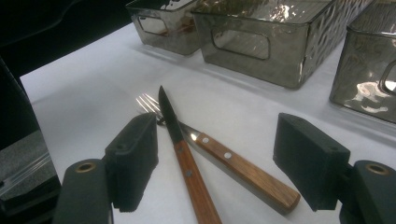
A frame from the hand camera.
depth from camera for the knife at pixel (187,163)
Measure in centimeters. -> about 17.8 centimeters
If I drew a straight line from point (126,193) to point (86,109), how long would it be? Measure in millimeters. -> about 265 millimeters
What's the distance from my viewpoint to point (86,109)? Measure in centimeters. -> about 29.4 centimeters
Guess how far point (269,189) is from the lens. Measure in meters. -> about 0.148 meters
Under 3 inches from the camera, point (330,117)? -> nope
